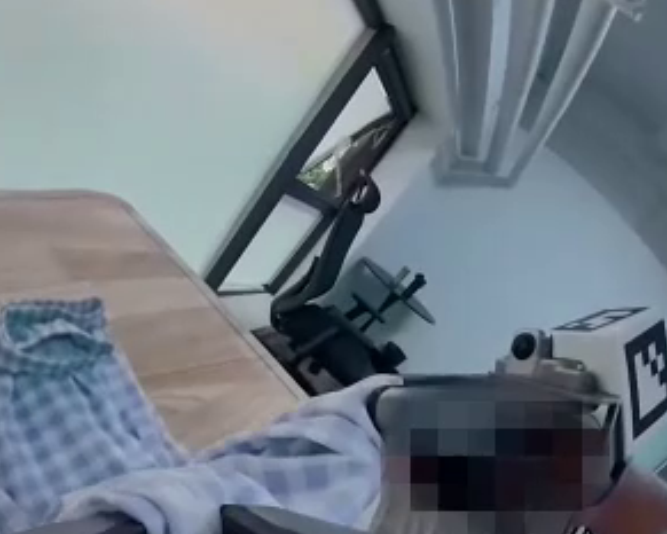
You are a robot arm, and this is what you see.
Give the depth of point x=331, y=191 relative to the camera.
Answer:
2597 millimeters
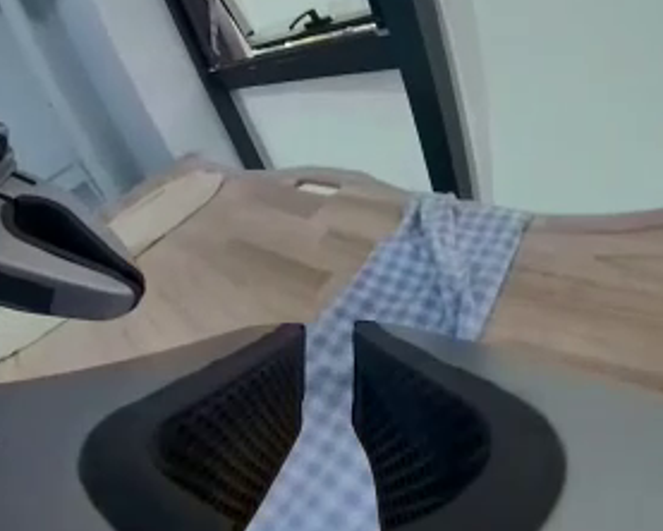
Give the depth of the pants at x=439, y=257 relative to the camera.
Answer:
438 millimeters
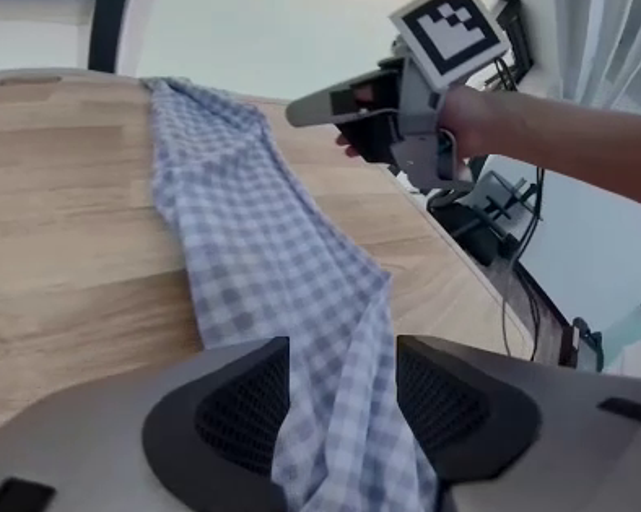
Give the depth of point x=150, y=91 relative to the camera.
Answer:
318 millimeters
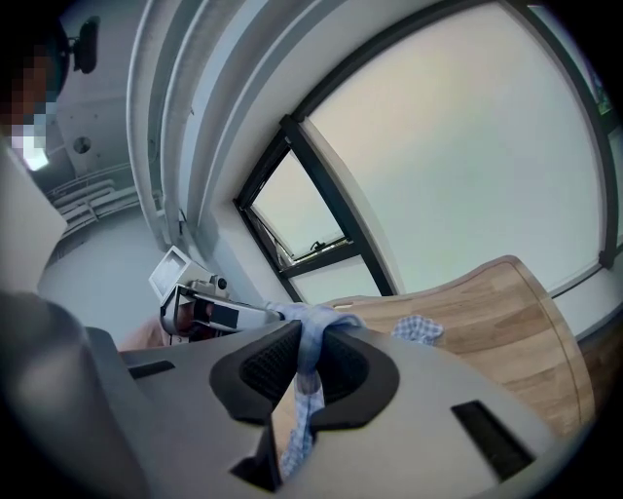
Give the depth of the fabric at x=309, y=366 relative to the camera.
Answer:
92 millimeters
